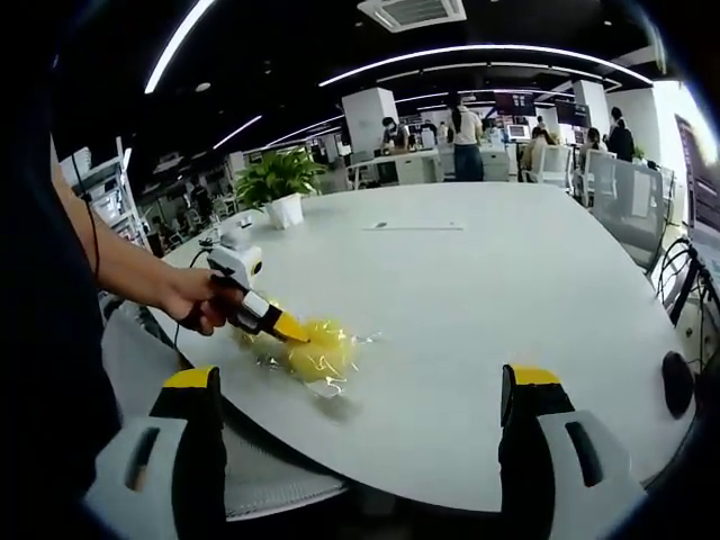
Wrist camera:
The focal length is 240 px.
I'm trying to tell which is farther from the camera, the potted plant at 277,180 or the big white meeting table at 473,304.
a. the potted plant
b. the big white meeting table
a. the potted plant
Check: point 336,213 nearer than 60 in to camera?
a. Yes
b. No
a. Yes
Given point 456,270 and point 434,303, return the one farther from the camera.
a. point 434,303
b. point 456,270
b. point 456,270
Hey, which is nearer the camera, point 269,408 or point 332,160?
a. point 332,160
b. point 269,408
b. point 269,408
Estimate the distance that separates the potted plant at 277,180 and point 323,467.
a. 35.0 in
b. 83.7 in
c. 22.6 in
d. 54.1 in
a. 35.0 in
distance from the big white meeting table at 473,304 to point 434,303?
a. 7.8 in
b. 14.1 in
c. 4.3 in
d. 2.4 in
d. 2.4 in
